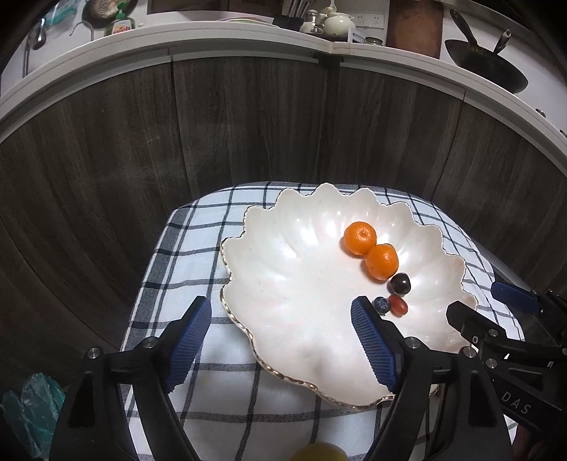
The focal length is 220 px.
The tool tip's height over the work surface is 10.1 cm.
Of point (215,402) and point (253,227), point (215,402) is lower.
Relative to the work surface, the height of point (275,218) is 4.2 cm.
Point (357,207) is 4.2 cm above the work surface.
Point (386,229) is 2.8 cm above the work surface.
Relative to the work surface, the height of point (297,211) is 4.0 cm.
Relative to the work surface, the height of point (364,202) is 4.9 cm.
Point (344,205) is 4.2 cm above the work surface.
